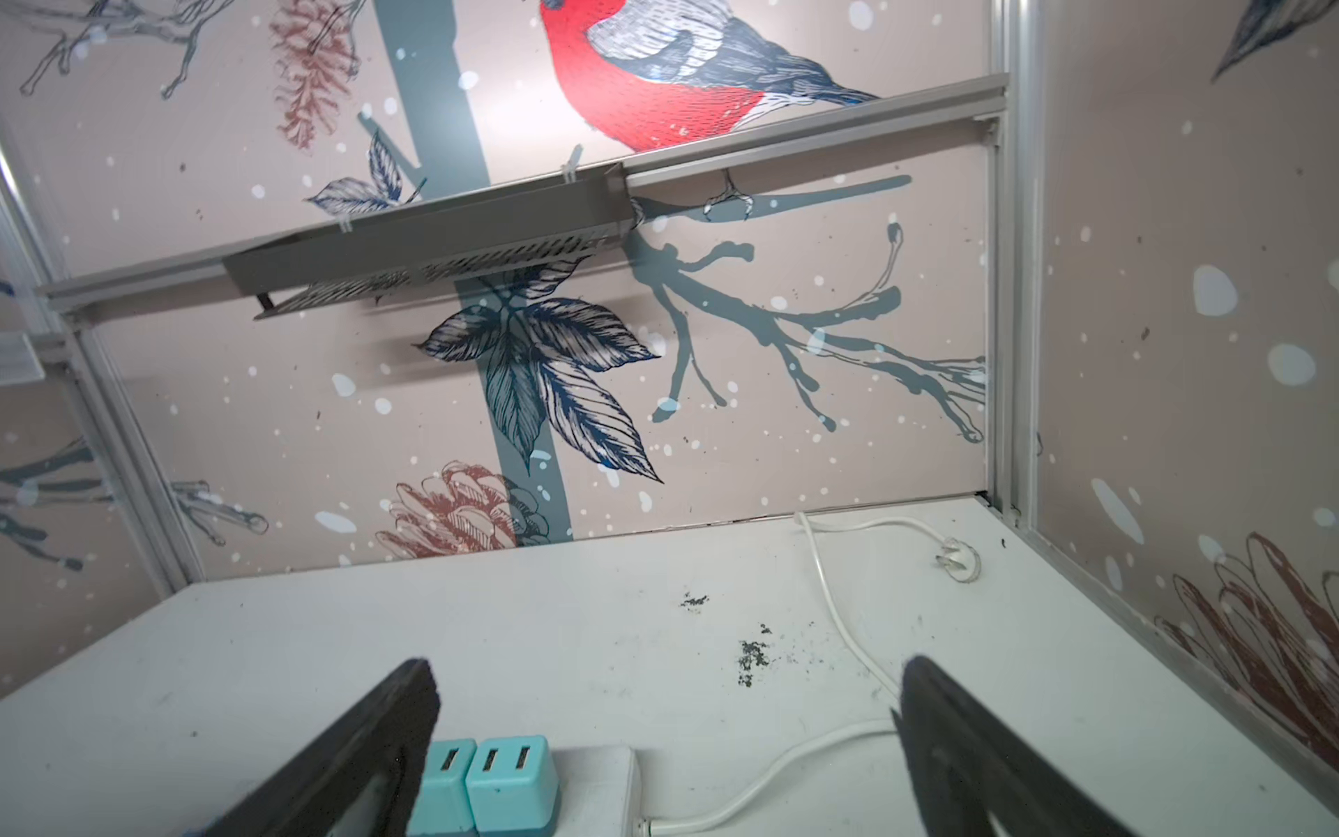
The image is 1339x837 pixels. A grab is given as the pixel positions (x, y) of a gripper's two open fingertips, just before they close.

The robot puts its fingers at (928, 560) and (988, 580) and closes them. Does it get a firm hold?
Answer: Yes

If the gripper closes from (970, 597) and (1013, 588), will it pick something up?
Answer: No

